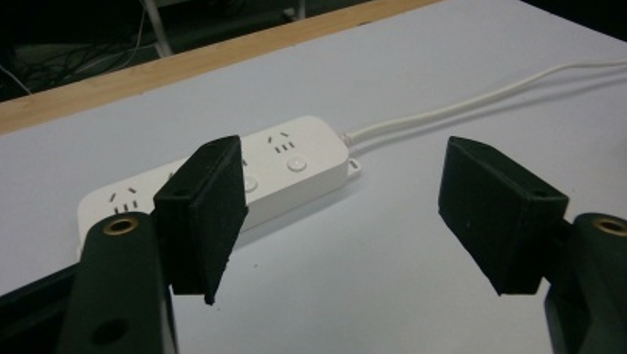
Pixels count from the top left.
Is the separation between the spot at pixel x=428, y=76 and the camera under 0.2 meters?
no
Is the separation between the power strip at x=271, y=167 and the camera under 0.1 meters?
no
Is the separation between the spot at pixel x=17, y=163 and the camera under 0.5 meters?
yes
